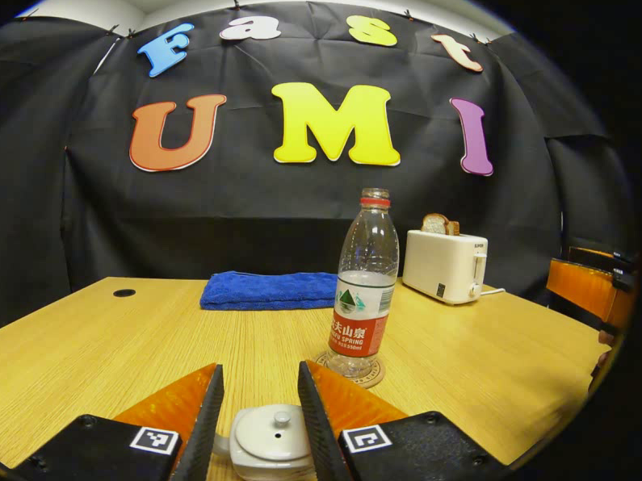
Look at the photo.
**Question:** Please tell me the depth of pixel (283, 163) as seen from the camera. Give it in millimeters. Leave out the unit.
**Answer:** 638

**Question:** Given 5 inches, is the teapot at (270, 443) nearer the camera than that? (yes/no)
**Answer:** Yes.

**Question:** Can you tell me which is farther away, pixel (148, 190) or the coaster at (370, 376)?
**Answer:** pixel (148, 190)

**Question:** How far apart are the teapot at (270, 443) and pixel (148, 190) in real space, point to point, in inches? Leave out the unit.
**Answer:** 28.5

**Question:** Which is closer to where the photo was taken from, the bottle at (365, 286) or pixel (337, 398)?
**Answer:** pixel (337, 398)

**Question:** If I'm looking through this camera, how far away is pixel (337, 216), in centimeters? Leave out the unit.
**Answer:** 65.4

